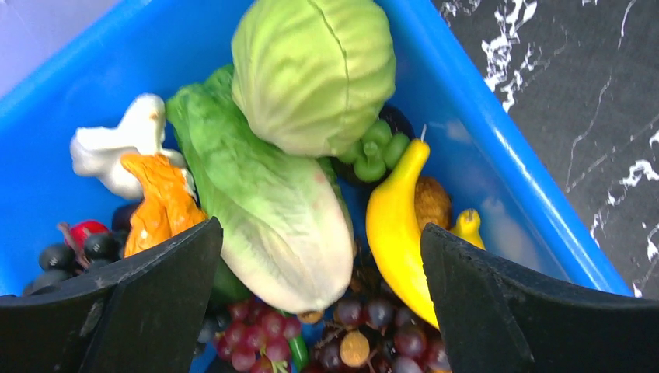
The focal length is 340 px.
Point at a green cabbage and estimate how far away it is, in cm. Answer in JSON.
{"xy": [312, 46], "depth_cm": 15.0}
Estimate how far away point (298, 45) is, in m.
0.151
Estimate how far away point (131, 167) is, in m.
0.221
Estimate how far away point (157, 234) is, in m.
0.209
